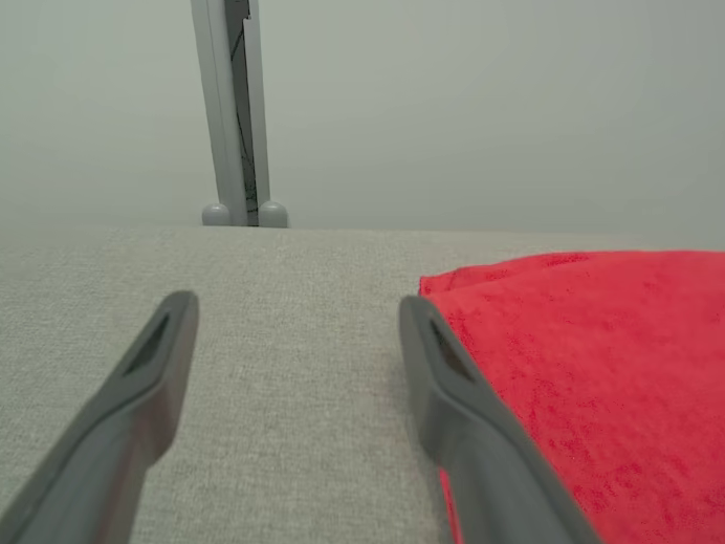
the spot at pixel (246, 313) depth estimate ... 11.1 inches
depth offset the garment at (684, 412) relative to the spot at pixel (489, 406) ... 3.5 inches
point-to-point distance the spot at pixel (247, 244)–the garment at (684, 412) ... 10.6 inches
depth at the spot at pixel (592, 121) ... 25.0 inches
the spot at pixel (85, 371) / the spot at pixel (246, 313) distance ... 3.5 inches
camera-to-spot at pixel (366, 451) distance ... 8.2 inches
